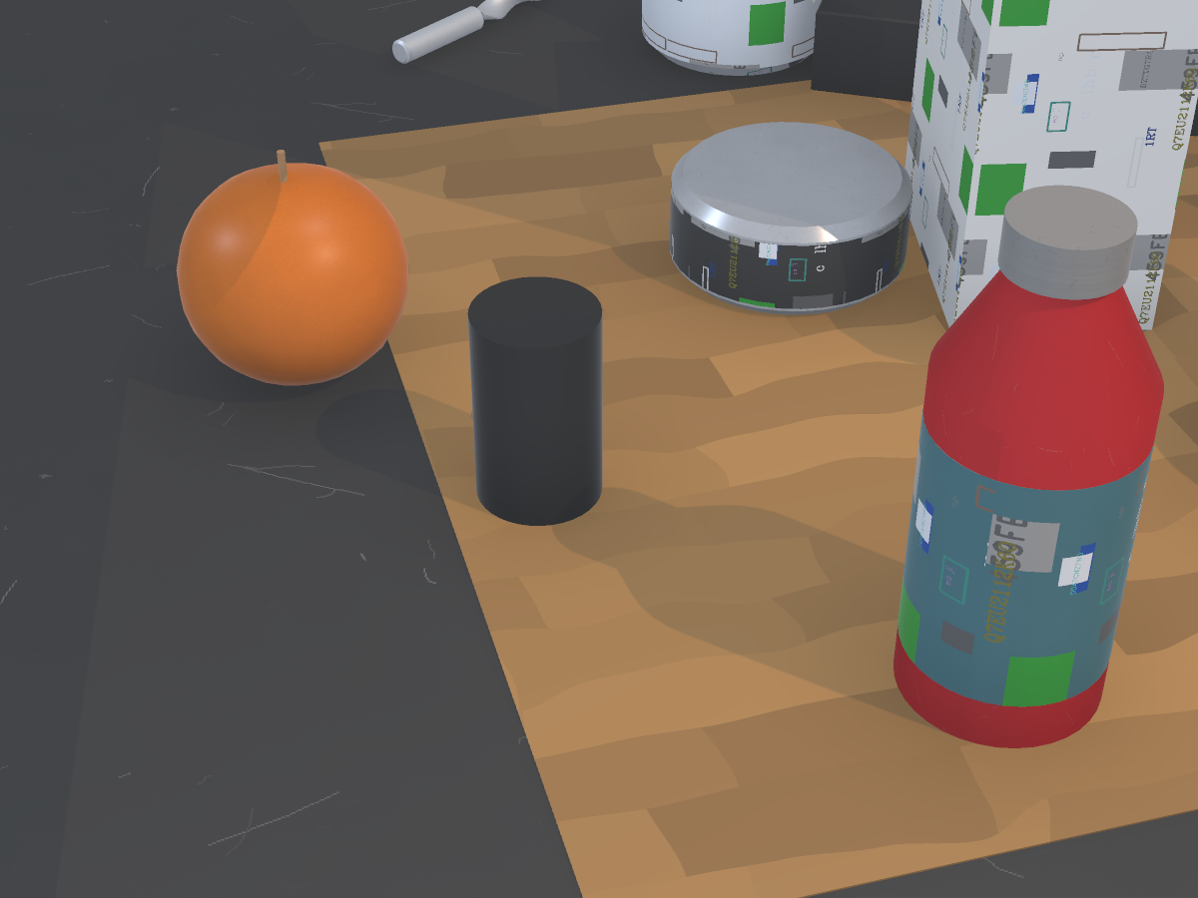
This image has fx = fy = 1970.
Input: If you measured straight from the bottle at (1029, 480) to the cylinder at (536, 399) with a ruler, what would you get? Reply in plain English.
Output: The actual distance between the bottle at (1029, 480) and the cylinder at (536, 399) is close to 15.6 cm.
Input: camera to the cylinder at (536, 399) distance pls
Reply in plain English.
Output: From the viewpoint of this photo, the cylinder at (536, 399) is 56.0 cm away.
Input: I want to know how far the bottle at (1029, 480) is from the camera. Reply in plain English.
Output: The range from the camera to the bottle at (1029, 480) is 46.2 cm.
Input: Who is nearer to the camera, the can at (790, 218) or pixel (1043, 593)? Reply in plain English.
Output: In the comparison between the can at (790, 218) and pixel (1043, 593), the closer to the camera is pixel (1043, 593).
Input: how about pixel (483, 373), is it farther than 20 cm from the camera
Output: Yes.
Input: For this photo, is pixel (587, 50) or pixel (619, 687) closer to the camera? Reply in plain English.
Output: The nearer to the camera, of pixel (587, 50) and pixel (619, 687), is pixel (619, 687).
